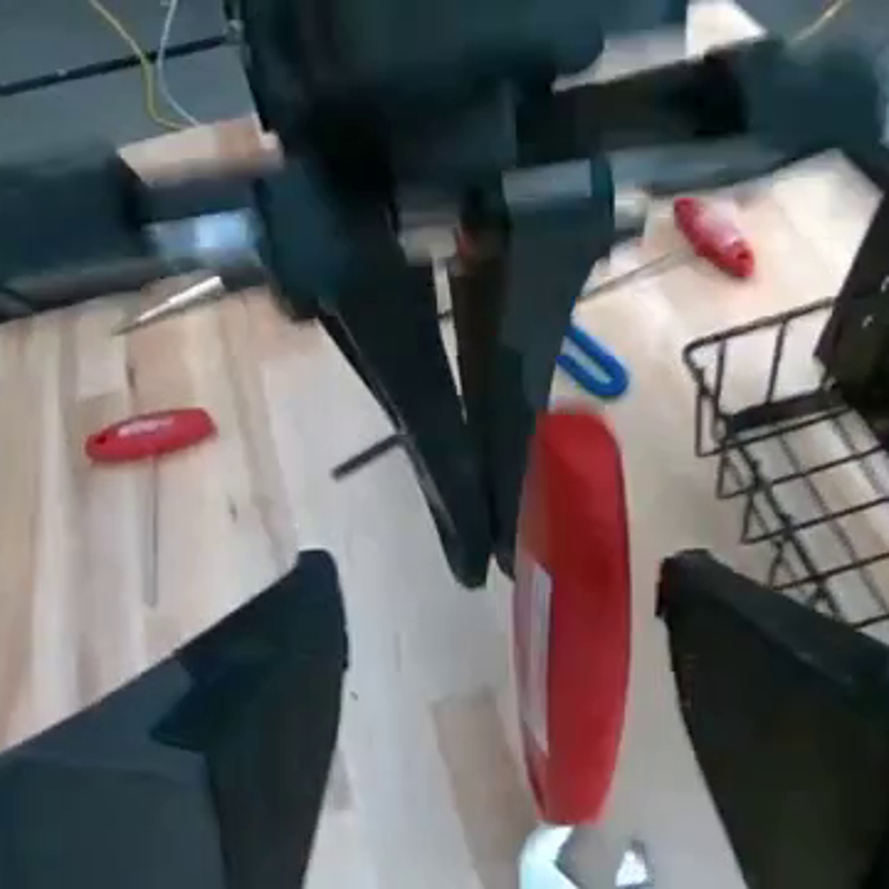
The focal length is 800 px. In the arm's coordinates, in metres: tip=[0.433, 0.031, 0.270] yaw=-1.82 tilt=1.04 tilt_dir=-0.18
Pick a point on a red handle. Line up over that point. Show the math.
Red handle: at (156, 433)
Where the gripper would land: below the picture
Offset right in the picture ~ -0.208 m
Offset up in the picture ~ 0.255 m
Picture right, in the arm's axes = (cos(yaw), sin(yaw)) = (cos(-1.82), sin(-1.82)) = (-0.247, -0.969)
Picture up, in the arm's axes = (-sin(yaw), cos(yaw)) = (0.969, -0.247)
Move = offset right * picture right + offset up * picture up = -0.208 * (-0.247, -0.969) + 0.255 * (0.969, -0.247) = (0.298, 0.139) m
Target = tip + move = (0.433, 0.031) + (0.298, 0.139) = (0.731, 0.170) m
Distance to move = sqrt(0.298**2 + 0.139**2) = 0.329 m
Already lined up (within 0.02 m)? 0.329 >= 0.02, so no
